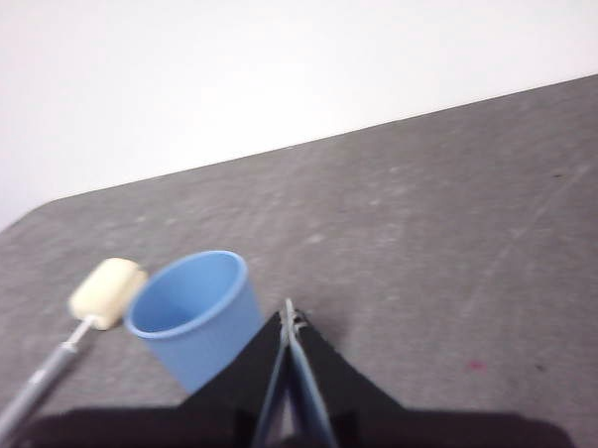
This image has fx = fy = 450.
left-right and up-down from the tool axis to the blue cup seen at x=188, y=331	5.6 centimeters to the left, 7.0 centimeters down
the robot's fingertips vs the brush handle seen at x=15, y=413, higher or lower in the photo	higher
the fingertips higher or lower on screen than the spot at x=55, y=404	higher
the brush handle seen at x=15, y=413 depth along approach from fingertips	19.2 centimeters
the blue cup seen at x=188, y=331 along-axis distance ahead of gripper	10.2 centimeters
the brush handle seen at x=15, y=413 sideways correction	23.7 centimeters to the left
